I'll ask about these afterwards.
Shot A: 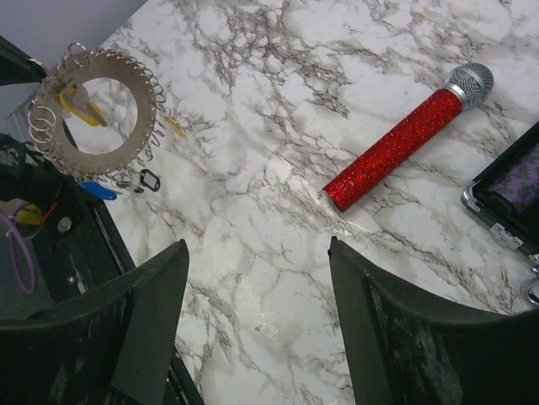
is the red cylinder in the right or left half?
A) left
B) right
B)
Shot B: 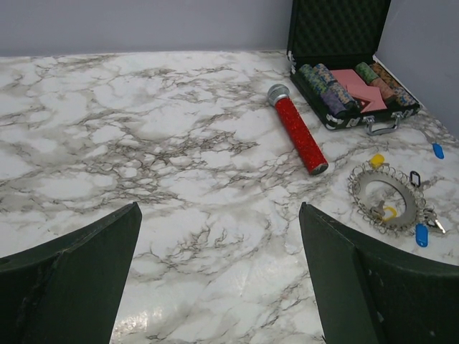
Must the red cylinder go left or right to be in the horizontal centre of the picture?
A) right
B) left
B)
